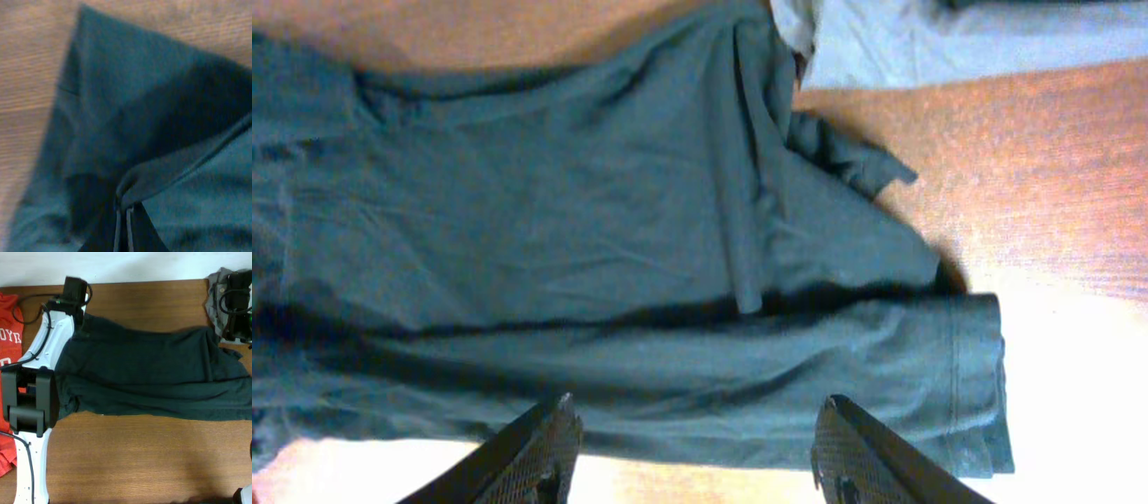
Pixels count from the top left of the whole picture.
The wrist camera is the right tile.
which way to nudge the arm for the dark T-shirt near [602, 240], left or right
Left

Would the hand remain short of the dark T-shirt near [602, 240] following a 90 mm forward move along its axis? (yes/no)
Yes

